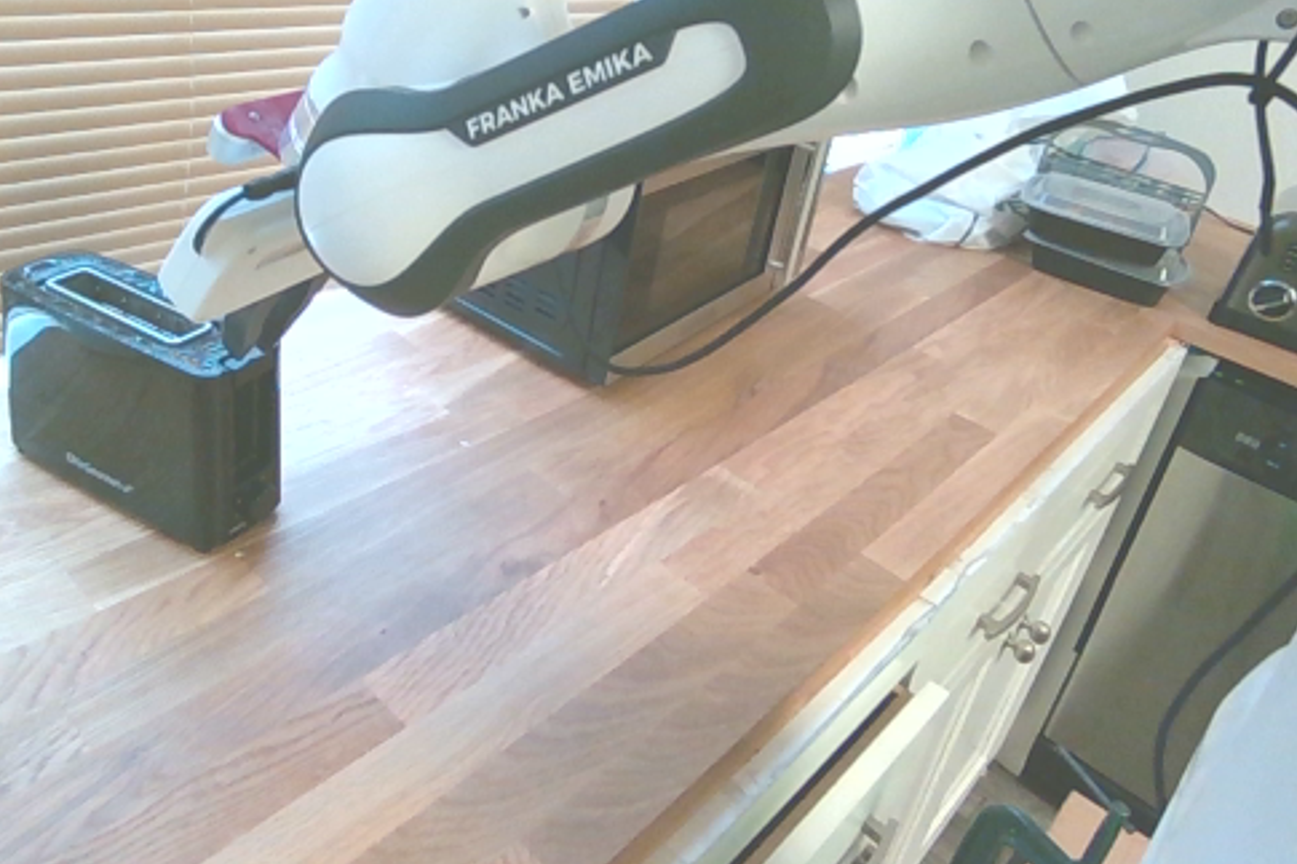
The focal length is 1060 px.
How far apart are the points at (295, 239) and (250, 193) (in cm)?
6.0
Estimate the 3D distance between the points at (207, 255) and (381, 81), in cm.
13.2
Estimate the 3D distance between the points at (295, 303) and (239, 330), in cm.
3.9
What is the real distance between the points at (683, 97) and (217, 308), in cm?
32.9
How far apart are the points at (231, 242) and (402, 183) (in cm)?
16.6
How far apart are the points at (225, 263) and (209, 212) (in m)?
0.031
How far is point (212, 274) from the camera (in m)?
0.558
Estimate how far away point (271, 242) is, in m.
0.569
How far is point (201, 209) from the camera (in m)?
0.554
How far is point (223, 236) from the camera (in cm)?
55.1
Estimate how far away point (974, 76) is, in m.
0.367
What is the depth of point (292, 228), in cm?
57.6
